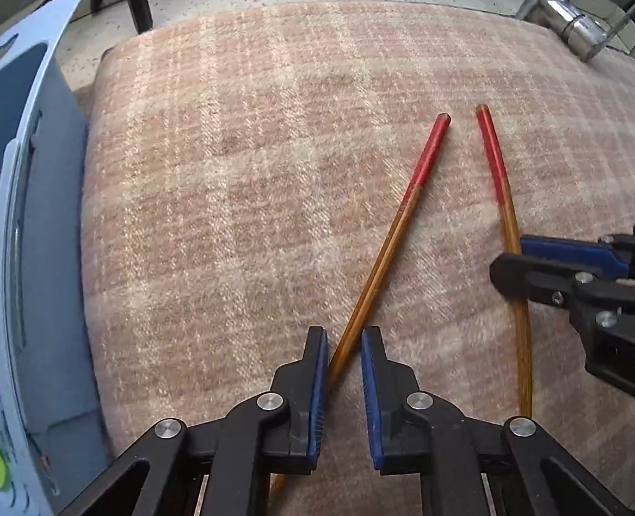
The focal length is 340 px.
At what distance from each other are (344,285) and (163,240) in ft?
0.253

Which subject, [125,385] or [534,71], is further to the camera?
[534,71]

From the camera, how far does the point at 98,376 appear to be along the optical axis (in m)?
0.117

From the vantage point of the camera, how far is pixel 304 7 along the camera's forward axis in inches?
6.54

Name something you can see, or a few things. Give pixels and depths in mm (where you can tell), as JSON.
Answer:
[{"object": "checked cloth", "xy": [241, 161], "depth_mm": 140}, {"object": "blue plastic basket", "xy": [51, 117]}]

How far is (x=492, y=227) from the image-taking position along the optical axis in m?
0.140

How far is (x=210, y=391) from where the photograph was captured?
0.385 ft

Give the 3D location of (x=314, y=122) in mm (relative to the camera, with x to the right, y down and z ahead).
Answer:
(-2, -63, 147)

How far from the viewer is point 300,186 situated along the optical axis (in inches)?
5.48

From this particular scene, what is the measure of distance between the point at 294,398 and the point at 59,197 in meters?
0.137

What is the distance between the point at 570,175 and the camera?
0.493ft

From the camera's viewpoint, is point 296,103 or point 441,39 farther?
point 441,39

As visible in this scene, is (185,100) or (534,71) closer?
(185,100)

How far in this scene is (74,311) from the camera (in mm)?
122

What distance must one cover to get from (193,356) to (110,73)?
17.0cm

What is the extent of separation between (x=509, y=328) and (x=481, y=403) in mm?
36

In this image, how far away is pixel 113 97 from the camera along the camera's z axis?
146mm

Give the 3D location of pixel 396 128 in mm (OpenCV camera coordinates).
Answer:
(37, -62, 149)
